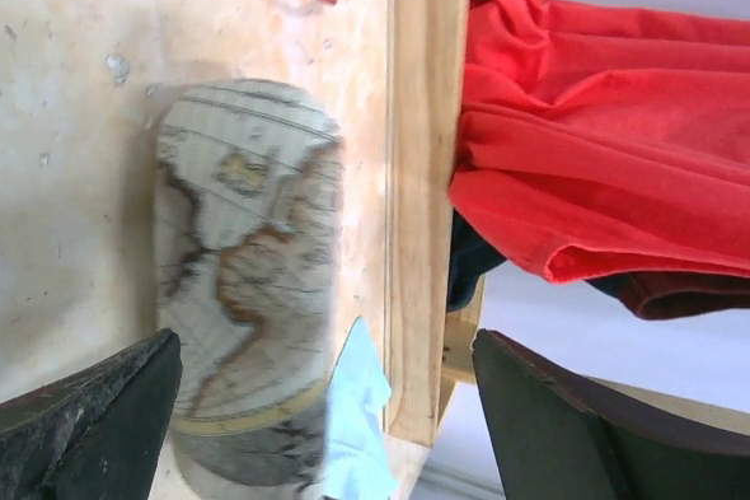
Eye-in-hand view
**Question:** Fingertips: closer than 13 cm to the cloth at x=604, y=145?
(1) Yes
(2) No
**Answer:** 2

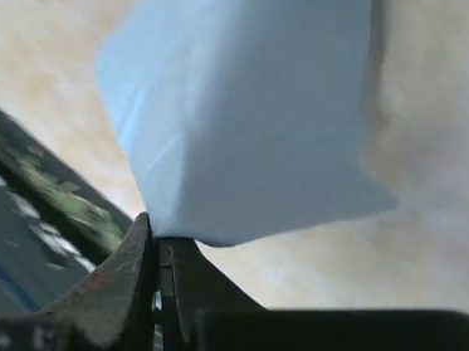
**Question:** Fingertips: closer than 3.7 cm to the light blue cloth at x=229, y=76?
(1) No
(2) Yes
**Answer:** 1

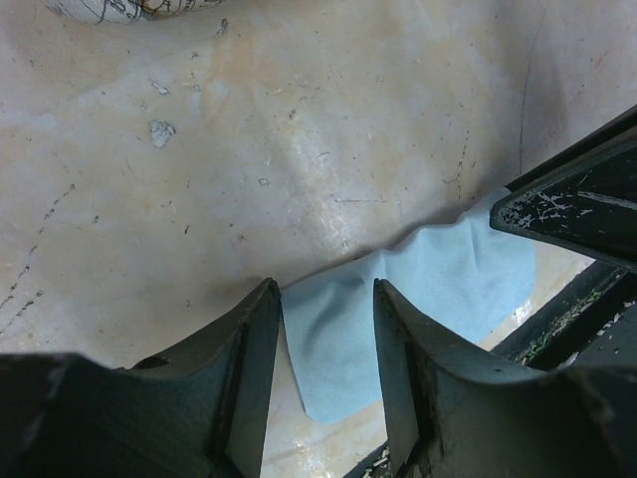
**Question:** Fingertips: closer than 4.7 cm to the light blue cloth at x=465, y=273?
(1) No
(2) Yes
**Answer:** 1

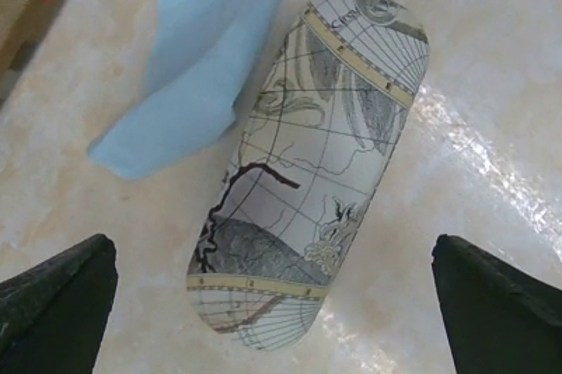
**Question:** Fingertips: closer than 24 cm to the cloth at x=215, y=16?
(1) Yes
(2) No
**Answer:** 1

